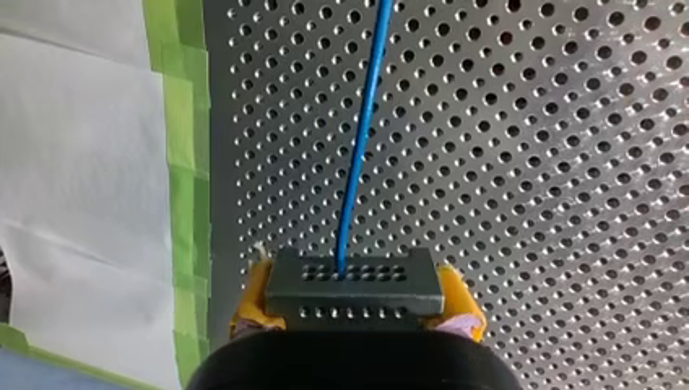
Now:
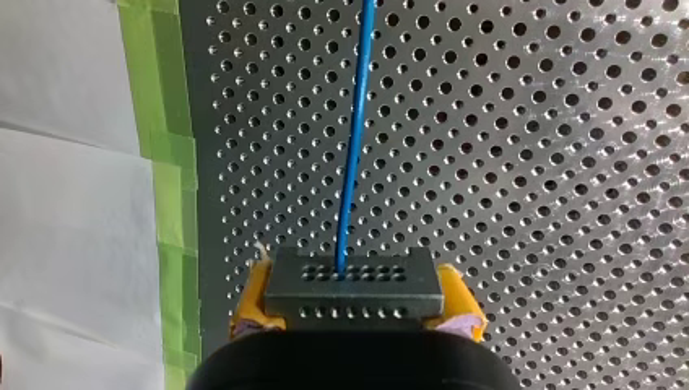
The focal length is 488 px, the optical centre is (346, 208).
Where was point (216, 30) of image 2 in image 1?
out of view
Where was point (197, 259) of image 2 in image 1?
[208, 183]
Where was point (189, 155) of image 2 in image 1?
[201, 69]
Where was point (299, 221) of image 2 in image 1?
[315, 146]
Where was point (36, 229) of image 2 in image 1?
[43, 147]
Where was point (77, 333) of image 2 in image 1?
[86, 255]
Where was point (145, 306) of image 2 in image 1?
[155, 229]
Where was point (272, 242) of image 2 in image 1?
[286, 167]
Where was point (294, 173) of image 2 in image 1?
[312, 92]
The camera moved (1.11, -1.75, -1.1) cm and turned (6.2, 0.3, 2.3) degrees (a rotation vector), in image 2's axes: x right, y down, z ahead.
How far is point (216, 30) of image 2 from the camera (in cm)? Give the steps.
In image 1: out of view, so can't triangulate
Depth ≈ 35.3 cm
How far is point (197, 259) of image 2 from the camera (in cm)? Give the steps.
In image 1: (208, 183)
Lens distortion: small
Without the rotation = (208, 183) rotated by (-6.2, -0.3, -2.3) degrees = (205, 241)
Shift in y = 241 − 259 = -18 px
Pixels from centre = 241 − 208 = 33 px
Depth = (focal length × move down − pixels from centre × move ahead) ÷ shift = (488 × (-1.75) − 33 × (-1.1)) ÷ (-18) = (-854 − (-36.3)) ÷ (-18) = -817.7 ÷ (-18) = 45.4 cm
